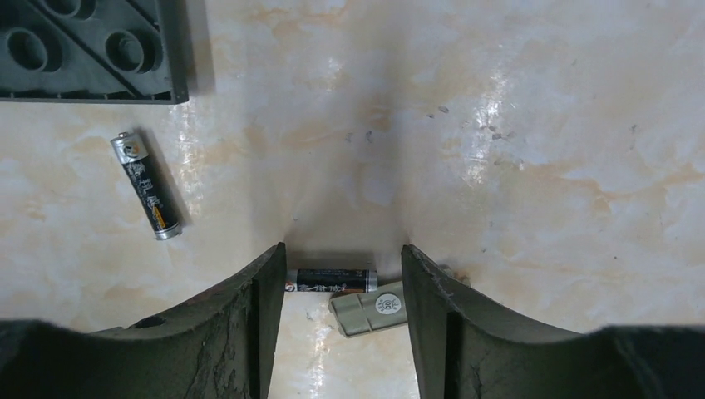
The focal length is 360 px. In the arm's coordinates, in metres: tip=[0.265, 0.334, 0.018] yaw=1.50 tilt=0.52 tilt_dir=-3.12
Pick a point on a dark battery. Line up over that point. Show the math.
Dark battery: pixel (140, 166)
Spot straight below the gripper: (343, 248)
Error right in the image ≈ -0.074 m
Error up in the image ≈ 0.037 m
Image right, in the arm's axes = (cos(yaw), sin(yaw)) = (cos(1.50), sin(1.50)) = (0.071, 0.997)
Image up, in the arm's axes = (-sin(yaw), cos(yaw)) = (-0.997, 0.071)
Move = error right × image right + error up × image up = -0.074 × (0.071, 0.997) + 0.037 × (-0.997, 0.071) = (-0.042, -0.071) m
New position = tip + move = (0.265, 0.334) + (-0.042, -0.071) = (0.223, 0.263) m
Distance to move = √((-0.042)² + (-0.071)²) = 0.082 m
Lined up before the move (within 0.02 m)? 0.082 ≥ 0.02, so no
